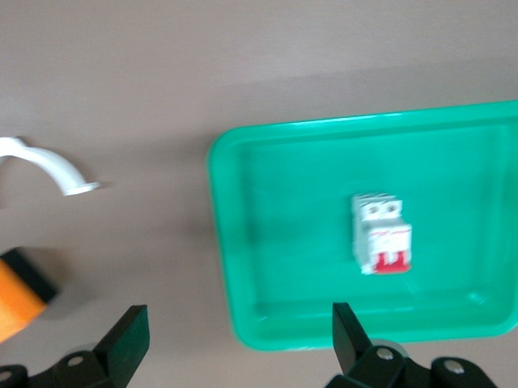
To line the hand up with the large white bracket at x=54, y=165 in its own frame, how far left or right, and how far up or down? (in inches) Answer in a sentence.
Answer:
The in-plane displacement from the gripper axis to the large white bracket at x=54, y=165 amounts to 8.1 in to the left and 2.8 in up.
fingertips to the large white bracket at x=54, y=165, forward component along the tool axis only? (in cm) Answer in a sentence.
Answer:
The along-axis distance from the fingertips to the large white bracket at x=54, y=165 works out to 17.4 cm.
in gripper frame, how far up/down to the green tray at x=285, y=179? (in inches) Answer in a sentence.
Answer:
For the arm to point straight at the green tray at x=285, y=179, its up/down shift in gripper coordinates is 2.2 in up.
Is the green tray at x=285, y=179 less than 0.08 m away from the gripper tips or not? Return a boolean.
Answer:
false
